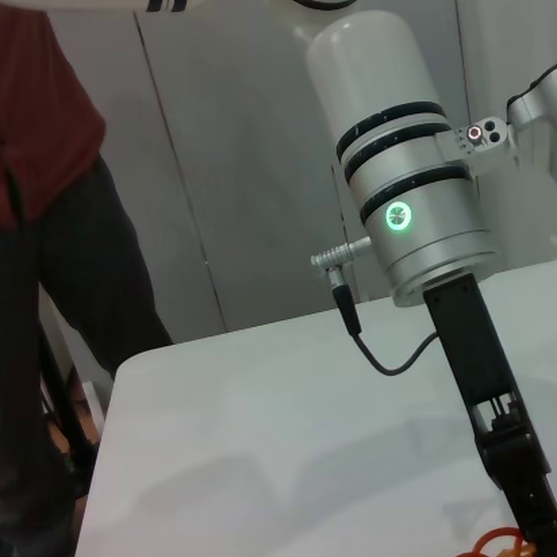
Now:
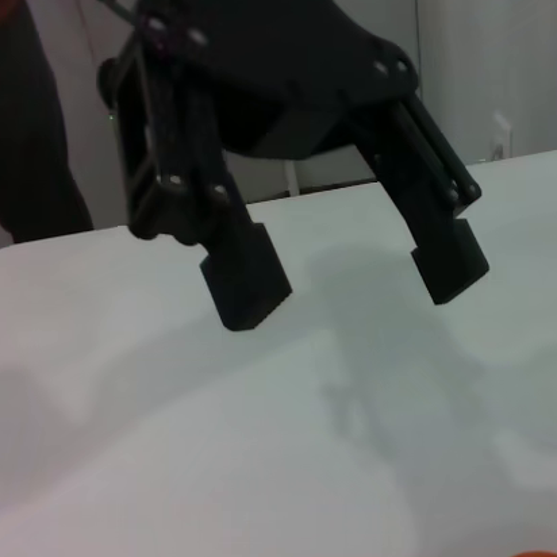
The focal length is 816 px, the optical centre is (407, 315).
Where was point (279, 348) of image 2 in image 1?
[361, 415]
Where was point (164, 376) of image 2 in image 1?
[270, 440]
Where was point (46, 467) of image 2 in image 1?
[184, 508]
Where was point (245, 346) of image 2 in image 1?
[334, 416]
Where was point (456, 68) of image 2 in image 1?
[510, 199]
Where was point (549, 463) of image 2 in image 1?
out of view
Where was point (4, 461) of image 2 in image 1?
[151, 506]
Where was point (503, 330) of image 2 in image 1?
[546, 392]
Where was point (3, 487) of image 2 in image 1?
[151, 524]
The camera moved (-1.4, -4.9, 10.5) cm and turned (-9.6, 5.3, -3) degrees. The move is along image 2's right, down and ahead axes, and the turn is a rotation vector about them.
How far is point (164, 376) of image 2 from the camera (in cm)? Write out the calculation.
Same point in image 1: (270, 440)
Lens distortion: small
With the camera's turn undone = (270, 440) rotated by (9.6, -5.3, 3) degrees = (190, 294)
Disparity in y = 294 - 376 = -82 px
Pixels from centre = 294 - 315 = -21 px
Depth = (focal length × move down - pixels from centre × move ahead) / disparity = (816 × (-4.9) - (-21) × 10.5) / (-82) = (-3998.4 - (-220.5)) / (-82) = -3777.9 / (-82) = 46.1 cm
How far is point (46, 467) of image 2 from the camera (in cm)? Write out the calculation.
Same point in image 1: (184, 508)
Lens distortion: small
With the camera's turn undone = (184, 508) rotated by (9.6, -5.3, 3) degrees = (101, 358)
Disparity in y = 358 - 467 = -109 px
Pixels from centre = 358 - 315 = 43 px
Depth = (focal length × move down - pixels from centre × move ahead) / disparity = (816 × (-4.9) - 43 × 10.5) / (-109) = (-3998.4 - 451.5) / (-109) = -4449.9 / (-109) = 40.8 cm
